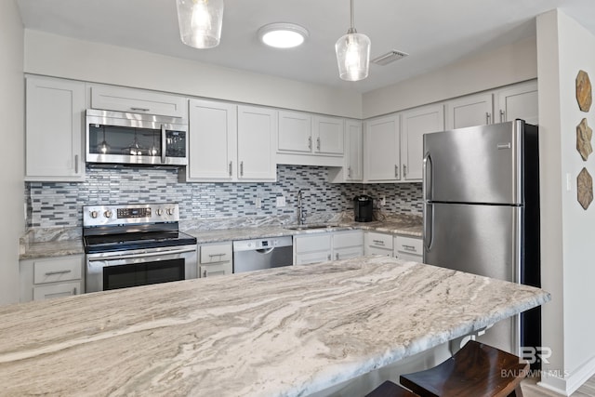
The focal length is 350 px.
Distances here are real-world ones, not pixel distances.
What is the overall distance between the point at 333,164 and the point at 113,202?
2.22m

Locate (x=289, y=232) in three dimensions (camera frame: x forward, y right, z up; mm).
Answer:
(3260, -74, -321)

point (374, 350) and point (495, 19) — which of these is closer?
point (374, 350)

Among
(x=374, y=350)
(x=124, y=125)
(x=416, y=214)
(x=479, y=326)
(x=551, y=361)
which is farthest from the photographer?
(x=416, y=214)

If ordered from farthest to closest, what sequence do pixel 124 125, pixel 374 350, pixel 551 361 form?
pixel 124 125
pixel 551 361
pixel 374 350

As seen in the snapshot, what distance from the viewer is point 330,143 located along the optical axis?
3881 millimetres

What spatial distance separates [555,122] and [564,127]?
0.09 m

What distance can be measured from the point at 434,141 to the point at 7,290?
289cm

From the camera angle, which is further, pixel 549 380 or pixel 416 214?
pixel 416 214

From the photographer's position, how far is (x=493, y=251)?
233 cm

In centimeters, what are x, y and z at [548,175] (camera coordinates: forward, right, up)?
(220, 158, 15)

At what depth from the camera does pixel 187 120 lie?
9.91 ft

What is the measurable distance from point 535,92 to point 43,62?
3.59m

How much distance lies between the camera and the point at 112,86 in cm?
275

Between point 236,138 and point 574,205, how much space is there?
104 inches

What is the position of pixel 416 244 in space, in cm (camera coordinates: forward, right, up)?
(312, 107, -42)

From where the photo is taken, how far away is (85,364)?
721mm

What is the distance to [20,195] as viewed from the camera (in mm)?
2309

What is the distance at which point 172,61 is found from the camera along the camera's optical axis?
297cm

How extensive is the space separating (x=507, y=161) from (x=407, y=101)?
1.54m

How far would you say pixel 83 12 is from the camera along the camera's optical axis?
7.36 feet

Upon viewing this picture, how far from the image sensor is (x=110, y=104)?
273 cm

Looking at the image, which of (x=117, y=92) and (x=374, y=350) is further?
(x=117, y=92)
